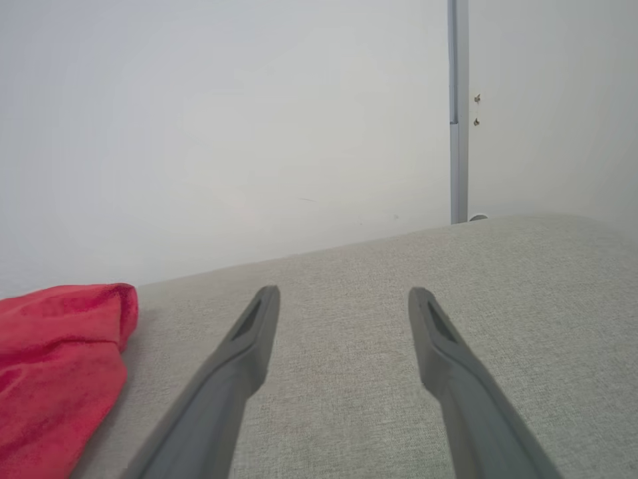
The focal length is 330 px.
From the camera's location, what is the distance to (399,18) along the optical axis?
0.45 m

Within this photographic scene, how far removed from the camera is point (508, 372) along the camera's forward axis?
0.677 ft

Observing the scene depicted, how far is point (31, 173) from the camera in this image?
0.51m

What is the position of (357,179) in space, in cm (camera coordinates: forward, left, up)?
(55.0, -6.6, 10.0)

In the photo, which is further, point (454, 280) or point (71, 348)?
point (454, 280)

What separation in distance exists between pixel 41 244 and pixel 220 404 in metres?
0.66

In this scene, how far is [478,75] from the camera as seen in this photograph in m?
0.51

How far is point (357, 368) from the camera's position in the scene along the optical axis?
0.23 meters

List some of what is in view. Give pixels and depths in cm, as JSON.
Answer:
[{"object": "garment", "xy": [21, 359], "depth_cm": 21.6}]

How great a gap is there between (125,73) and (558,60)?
66.6 centimetres

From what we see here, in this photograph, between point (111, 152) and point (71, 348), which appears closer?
point (71, 348)

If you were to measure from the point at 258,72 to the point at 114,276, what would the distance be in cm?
43.2

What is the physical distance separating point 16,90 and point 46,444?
0.49m

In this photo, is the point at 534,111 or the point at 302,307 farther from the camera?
the point at 534,111

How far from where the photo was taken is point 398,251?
0.37 m

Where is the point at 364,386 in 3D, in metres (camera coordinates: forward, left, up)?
(0.219, -0.031, -0.099)

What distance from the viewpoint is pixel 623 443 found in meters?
0.16

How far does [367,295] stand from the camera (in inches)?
11.96
